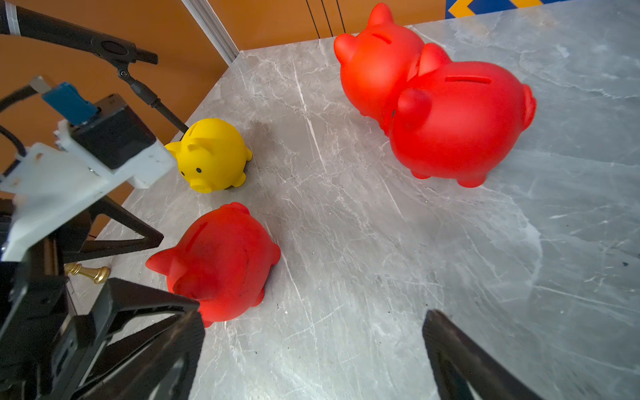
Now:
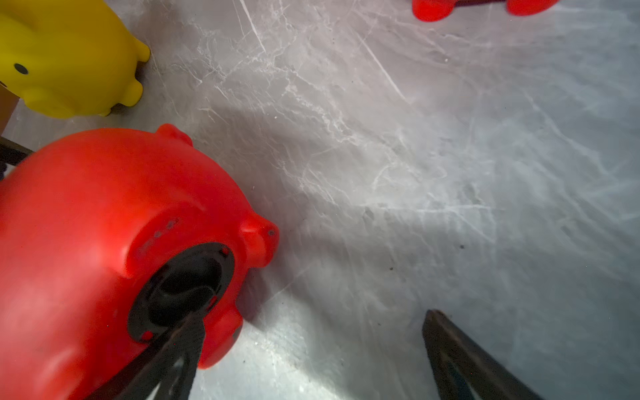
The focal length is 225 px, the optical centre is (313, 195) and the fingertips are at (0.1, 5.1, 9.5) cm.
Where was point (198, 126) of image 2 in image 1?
[281, 209]
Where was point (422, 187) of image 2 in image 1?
[408, 269]
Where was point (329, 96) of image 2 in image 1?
[362, 207]
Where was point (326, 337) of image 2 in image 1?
[350, 346]
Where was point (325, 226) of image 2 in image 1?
[354, 282]
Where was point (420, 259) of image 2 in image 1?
[405, 309]
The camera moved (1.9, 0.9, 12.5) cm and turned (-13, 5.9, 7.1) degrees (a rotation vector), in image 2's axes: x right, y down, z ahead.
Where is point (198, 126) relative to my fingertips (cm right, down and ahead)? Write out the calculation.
Same point in image 1: (281, 209)
Lens distortion: small
Without the rotation = (281, 209) rotated by (13, -5.9, -7.1) degrees = (255, 163)
Parallax in x = 255 - 198 = 57 px
Pixels from centre = 255 - 313 = -58 px
Depth = (focal length * move right - pixels from centre * move ahead) / parallax = (225 * 1.9 - (-58) * 12.5) / 57 = (427.5 - (-725)) / 57 = 1152.5 / 57 = 20.2 cm
Right of the camera ~ -10.3 cm
Down from the camera ~ -5.8 cm
From the fingertips = (right, down, depth) - fingertips = (-10.3, -5.8, 20.2) - (0.1, 5.1, 9.5) = (-10.4, -10.9, 10.7) cm
Between the fingers? no
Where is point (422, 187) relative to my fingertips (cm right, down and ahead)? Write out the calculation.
Same point in image 1: (408, 269)
Lens distortion: small
Without the rotation = (408, 269) rotated by (13, -5.9, -7.1) degrees = (383, 204)
Parallax in x = 383 - 422 = -39 px
Pixels from centre = 383 - 313 = 70 px
Depth = (focal length * move right - pixels from centre * move ahead) / parallax = (225 * 1.9 - 70 * 12.5) / (-39) = (427.5 - 875) / (-39) = -447.5 / (-39) = 11.5 cm
Right of the camera = (x - centre x) * depth / focal length = (422 - 313) * 11.5 / 225 = 5.6 cm
Down from the camera = (y - centre y) * depth / focal length = (187 - 195) * 11.5 / 225 = -0.4 cm
From the fingertips = (right, down, depth) - fingertips = (5.6, -0.4, 11.5) - (0.1, 5.1, 9.5) = (5.5, -5.5, 2.0) cm
Between the fingers? no
